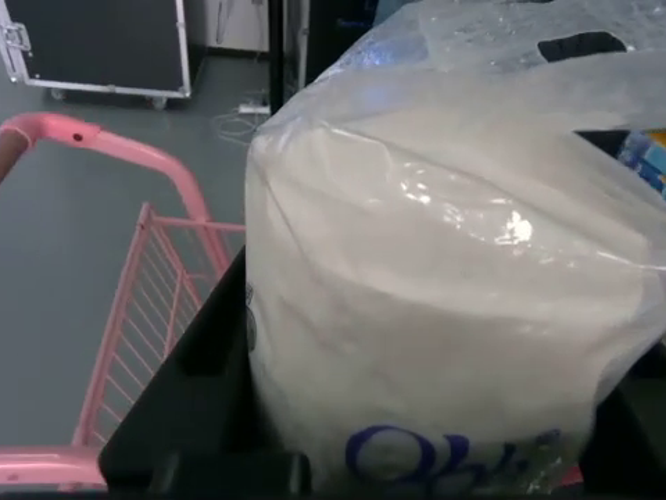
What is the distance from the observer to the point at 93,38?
1984 mm

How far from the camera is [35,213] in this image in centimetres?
169.4

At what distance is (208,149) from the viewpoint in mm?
2204

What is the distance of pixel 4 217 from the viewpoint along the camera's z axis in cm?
165.7

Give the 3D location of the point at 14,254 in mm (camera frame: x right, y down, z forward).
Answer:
(-1006, 17, 1540)

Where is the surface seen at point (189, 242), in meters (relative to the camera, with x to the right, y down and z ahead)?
(-0.495, -0.025, 1.643)

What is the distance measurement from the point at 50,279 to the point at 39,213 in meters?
0.35

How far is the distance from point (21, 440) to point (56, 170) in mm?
1122

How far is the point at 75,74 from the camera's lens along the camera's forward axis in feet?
6.86

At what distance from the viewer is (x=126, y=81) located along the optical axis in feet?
6.87

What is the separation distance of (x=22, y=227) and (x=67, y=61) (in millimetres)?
845

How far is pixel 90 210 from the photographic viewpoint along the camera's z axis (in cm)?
173.9

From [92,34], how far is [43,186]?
2.219ft

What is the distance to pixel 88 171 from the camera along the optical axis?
6.258ft

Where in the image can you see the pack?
(455, 278)
